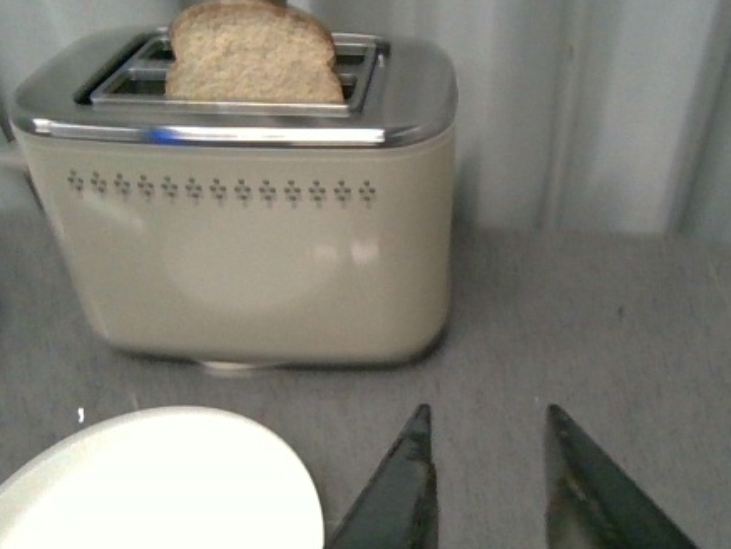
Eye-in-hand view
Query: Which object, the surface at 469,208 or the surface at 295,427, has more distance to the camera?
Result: The surface at 469,208.
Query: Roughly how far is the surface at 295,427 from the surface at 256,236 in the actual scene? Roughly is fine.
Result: About 12 centimetres.
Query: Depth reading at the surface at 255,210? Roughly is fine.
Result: About 37 centimetres.
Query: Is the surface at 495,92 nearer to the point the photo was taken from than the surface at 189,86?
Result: No.
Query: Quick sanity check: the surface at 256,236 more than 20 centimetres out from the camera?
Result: Yes.
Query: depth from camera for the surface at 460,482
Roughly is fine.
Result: About 38 centimetres.
